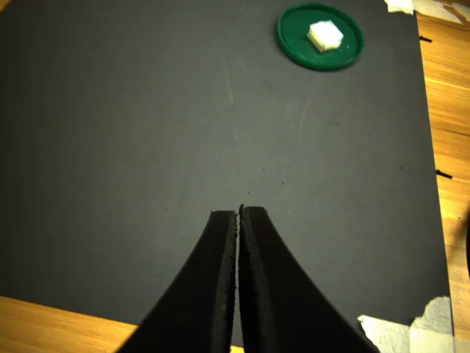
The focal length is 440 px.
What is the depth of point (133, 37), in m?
0.410
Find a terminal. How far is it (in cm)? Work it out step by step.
Pixel: (324, 34)
Opposite edges: (314, 23), (335, 48)
Size in pixels = sqrt((335 - 314)^2 + (48 - 23)^2) = 33 px
Physical size ≈ 3.3 cm
Depth = focal length * physical size / size in pixels = 440 * 3.3 / 33 = 44.0 cm
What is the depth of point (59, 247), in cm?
30.7
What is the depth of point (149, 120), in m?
0.366
